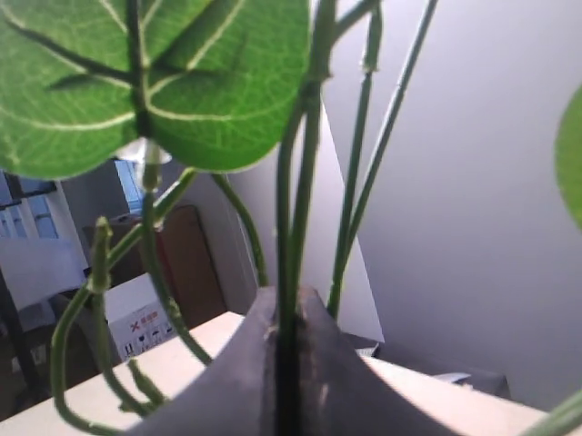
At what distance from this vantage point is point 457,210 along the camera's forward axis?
74.7cm

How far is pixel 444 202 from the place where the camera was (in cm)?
76.4

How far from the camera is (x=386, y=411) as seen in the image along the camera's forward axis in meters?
0.065

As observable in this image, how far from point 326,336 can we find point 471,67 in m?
0.646

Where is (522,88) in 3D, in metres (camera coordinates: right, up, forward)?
(0.307, 0.144, 0.597)

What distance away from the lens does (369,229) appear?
37.53 inches

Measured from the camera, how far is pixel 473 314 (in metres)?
0.795

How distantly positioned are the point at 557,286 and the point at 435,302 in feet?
0.826

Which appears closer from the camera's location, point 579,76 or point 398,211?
point 579,76

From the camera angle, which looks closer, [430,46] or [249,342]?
[249,342]

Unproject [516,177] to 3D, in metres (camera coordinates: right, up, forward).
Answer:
(0.323, 0.028, 0.645)

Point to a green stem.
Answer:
(288, 228)

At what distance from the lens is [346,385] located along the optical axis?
0.072 metres

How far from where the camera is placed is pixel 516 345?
29.10 inches

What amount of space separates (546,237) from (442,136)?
8.32 inches

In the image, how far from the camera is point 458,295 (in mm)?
808

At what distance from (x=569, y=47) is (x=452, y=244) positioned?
1.189 feet

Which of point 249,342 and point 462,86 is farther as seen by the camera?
point 462,86
